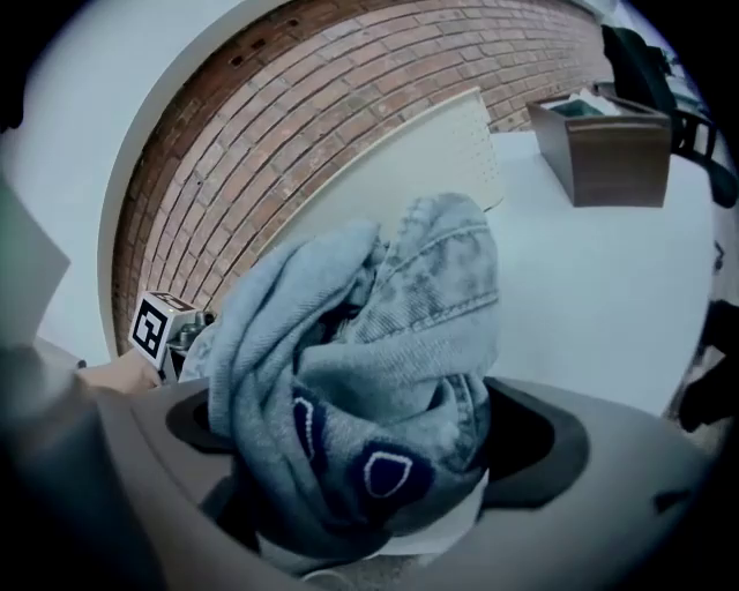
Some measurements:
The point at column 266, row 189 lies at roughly 41 centimetres from the camera.
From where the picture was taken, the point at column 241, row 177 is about 38 centimetres away.
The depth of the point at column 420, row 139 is 28 centimetres.
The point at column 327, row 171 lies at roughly 42 centimetres from the camera.
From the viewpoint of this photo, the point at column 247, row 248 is 49 centimetres away.
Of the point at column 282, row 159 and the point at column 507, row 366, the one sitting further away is the point at column 282, row 159.
